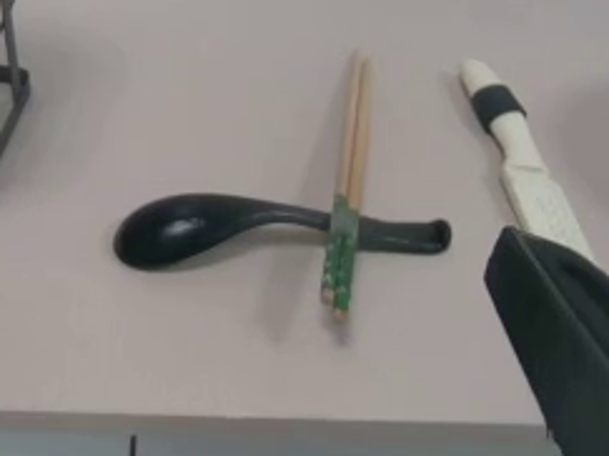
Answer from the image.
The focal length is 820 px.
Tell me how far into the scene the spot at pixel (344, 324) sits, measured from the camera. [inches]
15.3
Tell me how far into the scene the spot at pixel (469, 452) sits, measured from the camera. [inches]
16.2
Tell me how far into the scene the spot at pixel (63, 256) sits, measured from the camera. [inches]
15.1
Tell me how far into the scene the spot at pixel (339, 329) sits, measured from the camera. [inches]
15.2
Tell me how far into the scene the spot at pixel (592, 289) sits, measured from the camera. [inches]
4.7
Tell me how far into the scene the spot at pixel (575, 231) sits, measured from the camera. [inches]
18.0
